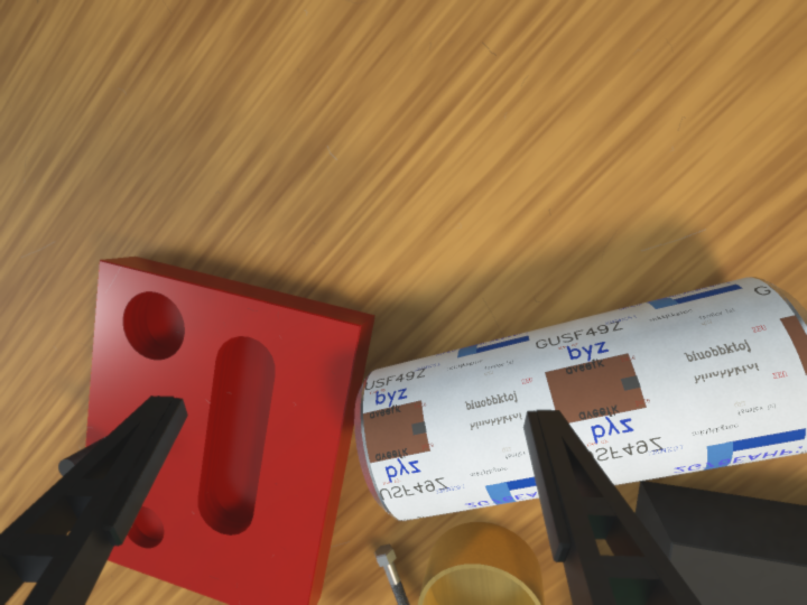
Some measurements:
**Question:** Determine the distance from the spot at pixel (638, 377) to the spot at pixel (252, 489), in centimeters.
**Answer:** Approx. 16.5 centimeters

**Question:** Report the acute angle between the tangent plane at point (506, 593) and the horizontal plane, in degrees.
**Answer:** Approx. 0 deg

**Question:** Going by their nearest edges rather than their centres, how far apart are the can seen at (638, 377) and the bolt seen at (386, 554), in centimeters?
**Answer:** Approx. 4.0 centimeters

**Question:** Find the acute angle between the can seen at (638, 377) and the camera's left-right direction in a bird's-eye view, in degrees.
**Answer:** Approx. 17 deg

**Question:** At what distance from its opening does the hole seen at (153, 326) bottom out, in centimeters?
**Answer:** Approx. 1.4 centimeters

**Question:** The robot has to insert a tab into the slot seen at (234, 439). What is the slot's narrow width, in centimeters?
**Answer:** Approx. 2.6 centimeters

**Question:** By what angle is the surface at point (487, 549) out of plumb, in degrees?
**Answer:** Approx. 0 deg

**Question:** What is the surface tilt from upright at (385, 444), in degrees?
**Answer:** Approx. 70 deg

